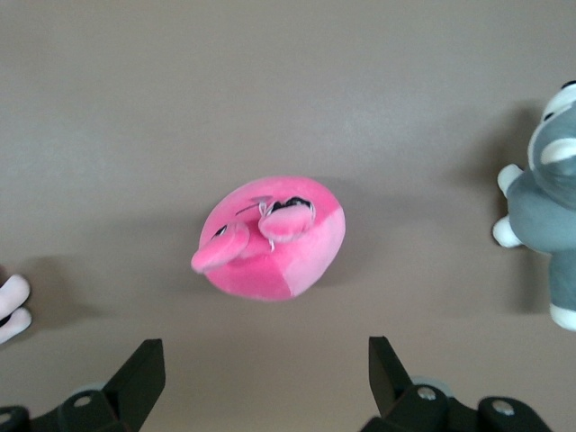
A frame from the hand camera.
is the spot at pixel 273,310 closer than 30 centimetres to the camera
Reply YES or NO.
NO
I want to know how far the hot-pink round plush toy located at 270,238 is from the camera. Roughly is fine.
around 32 centimetres
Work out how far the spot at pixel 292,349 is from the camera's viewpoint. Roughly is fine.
around 53 centimetres
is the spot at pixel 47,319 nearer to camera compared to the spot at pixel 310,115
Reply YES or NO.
NO
